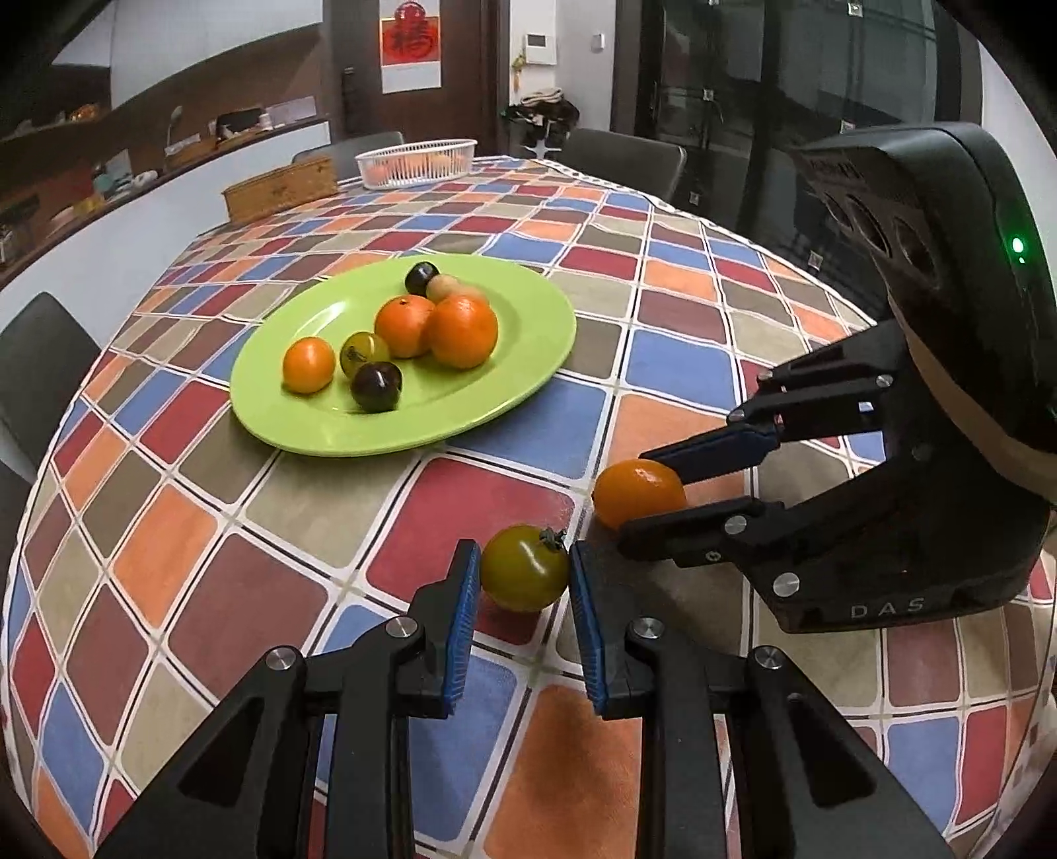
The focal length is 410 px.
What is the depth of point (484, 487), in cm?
17.3
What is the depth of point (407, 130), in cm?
166.1
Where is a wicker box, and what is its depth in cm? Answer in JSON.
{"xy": [298, 183], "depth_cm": 61.4}
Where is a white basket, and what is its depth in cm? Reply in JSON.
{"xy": [405, 165], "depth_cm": 60.0}
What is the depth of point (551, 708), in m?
0.113
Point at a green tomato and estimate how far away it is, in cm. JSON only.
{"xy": [526, 559], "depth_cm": 11.3}
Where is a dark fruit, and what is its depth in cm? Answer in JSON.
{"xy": [376, 386], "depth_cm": 18.2}
